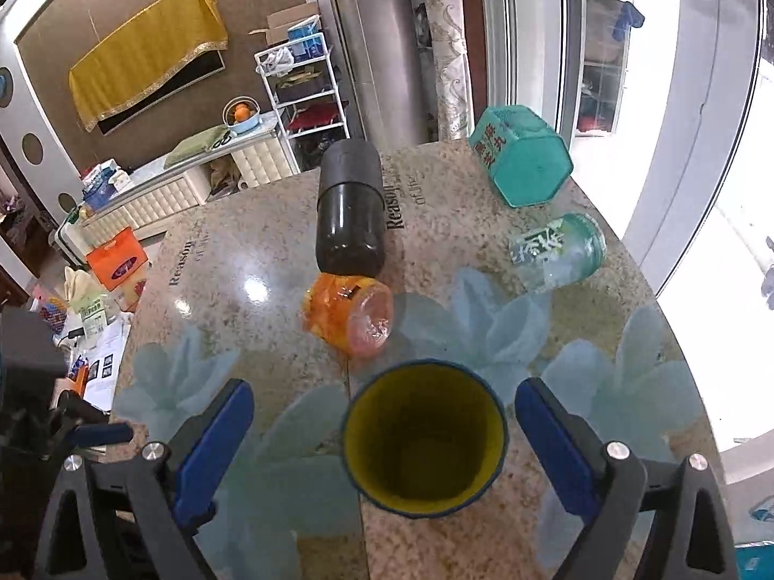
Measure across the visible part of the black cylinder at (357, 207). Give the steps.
True size ≈ 6.9 cm
Opposite edges: (317, 207), (384, 207)
Size in the image = 384 - 317 = 67 px
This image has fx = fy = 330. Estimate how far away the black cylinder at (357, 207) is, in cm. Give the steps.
Depth = focal length × true size / size in the image = 330 × 6.9 / 67 = 34.0 cm
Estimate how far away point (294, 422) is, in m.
0.263
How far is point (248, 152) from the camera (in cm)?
151.4
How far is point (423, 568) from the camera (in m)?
0.175
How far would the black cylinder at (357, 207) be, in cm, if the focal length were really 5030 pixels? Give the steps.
Depth = focal length × true size / size in the image = 5030 × 6.9 / 67 = 518.0 cm
